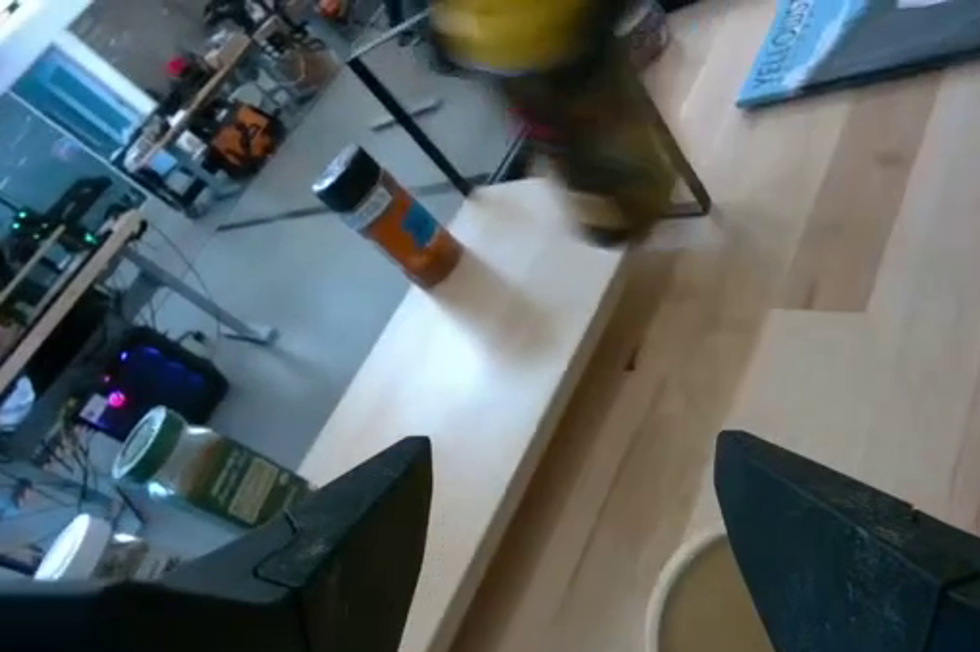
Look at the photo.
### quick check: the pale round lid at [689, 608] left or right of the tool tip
right

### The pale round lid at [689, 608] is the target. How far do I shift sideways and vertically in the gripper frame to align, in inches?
right 1.3 and down 2.2

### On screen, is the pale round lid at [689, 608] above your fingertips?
no

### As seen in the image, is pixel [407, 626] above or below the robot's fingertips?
below

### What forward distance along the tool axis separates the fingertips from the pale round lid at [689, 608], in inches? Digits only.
1.0

